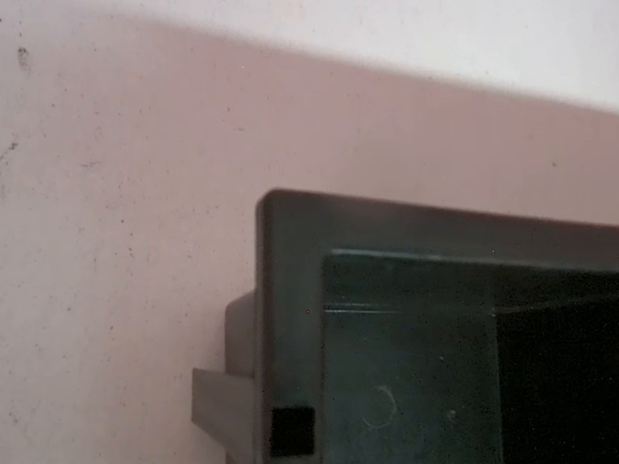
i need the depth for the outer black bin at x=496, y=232 Estimated at 0.099 meters.
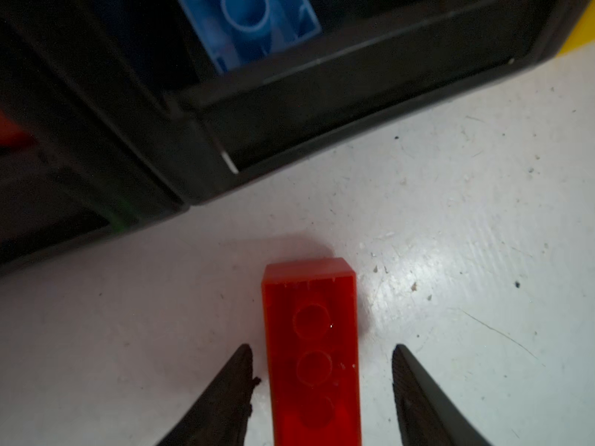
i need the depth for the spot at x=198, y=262 Estimated at 0.103 meters.
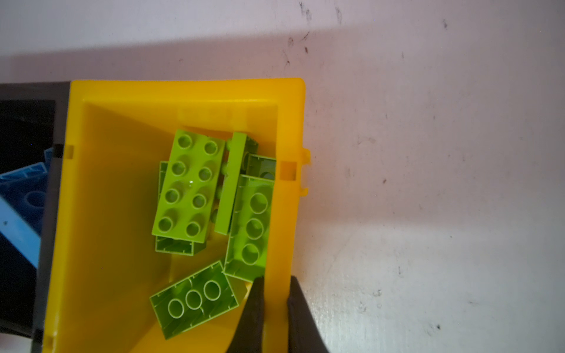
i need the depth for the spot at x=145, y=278 Estimated at 0.146 meters.
